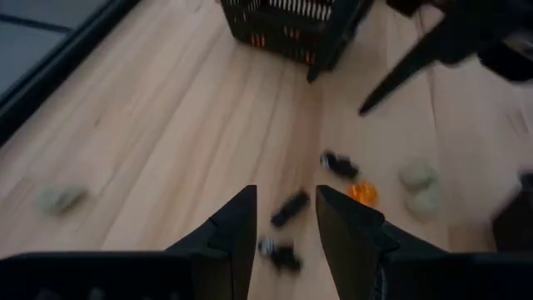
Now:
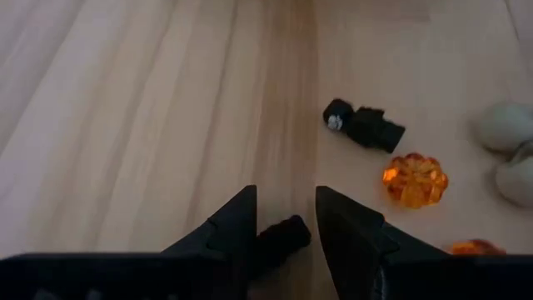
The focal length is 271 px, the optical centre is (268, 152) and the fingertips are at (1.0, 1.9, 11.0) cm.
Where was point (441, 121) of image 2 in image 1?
[383, 168]
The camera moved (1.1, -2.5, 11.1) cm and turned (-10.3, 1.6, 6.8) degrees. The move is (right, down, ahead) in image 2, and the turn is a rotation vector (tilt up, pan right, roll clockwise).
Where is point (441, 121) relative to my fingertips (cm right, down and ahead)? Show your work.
Same point in image 1: (383, 168)
Lens distortion: small
Without the rotation = (383, 168) rotated by (10.3, -1.6, -6.8) degrees = (373, 106)
Disparity in x = 373 - 441 = -68 px
Pixels from centre = 373 - 268 = 105 px
Depth = (focal length * move right - pixels from centre * move ahead) / disparity = (271 * 1.1 - 105 * 11.1) / (-68) = (298.1 - 1165.5) / (-68) = -867.4 / (-68) = 12.8 cm
Right of the camera = (x - centre x) * depth / focal length = (441 - 268) * 12.8 / 271 = 8.2 cm
Down from the camera = (y - centre y) * depth / focal length = (121 - 152) * 12.8 / 271 = -1.5 cm
Offset = (right, down, depth) - fingertips = (8.2, -1.5, 12.8) - (1.0, 1.9, 11.0) = (7.2, -3.4, 1.8) cm
Between the fingers? no
